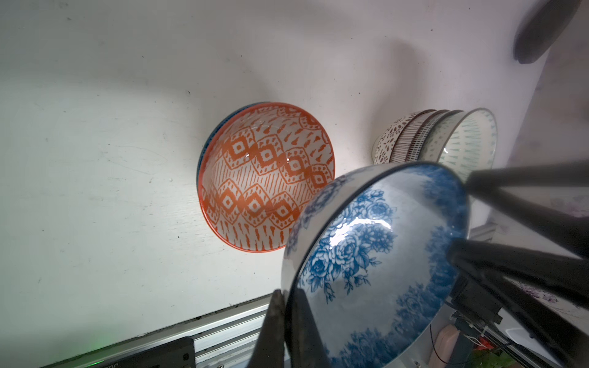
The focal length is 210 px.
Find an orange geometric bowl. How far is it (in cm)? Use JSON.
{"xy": [267, 162], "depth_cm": 21.2}
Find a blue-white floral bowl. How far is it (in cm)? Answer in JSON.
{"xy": [375, 230], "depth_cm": 15.0}
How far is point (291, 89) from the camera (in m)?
0.223
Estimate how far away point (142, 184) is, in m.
0.188
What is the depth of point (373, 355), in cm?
12.4
